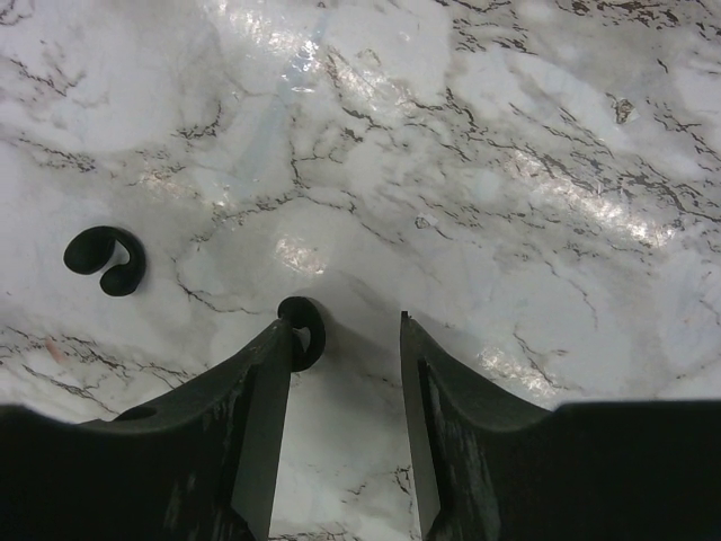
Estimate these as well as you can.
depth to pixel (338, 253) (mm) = 157
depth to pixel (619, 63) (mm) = 132
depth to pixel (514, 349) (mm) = 157
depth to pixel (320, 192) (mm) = 153
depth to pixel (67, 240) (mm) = 172
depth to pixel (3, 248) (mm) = 177
